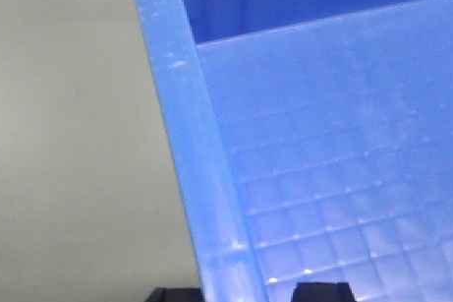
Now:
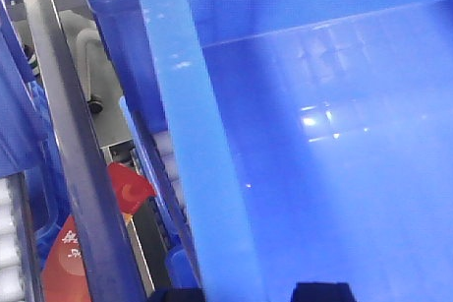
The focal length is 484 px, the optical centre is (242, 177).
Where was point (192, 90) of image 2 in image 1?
moved
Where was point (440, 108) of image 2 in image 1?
[233, 56]
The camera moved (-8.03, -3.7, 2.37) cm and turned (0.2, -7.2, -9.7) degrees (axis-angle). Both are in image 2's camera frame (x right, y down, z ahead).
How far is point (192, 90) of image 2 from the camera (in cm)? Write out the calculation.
Same point in image 1: it moved, so can't triangulate
Estimated depth ≈ 15.2 cm
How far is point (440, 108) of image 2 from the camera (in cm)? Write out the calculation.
Same point in image 1: (233, 56)
Lens distortion: small
Corrected for the turn = (233, 56) rotated by (-0.2, 7.2, 9.7) degrees = (314, 62)
Parallax in x = 314 - 440 = -126 px
Pixels from centre = 314 - 242 = 72 px
Depth = (focal length * move right - pixels from centre * move ahead) / parallax = (484 * (-8.03) - 72 * 2.37) / (-126) = (-3886.52 - 170.64) / (-126) = -4057.16 / (-126) = 32.2 cm
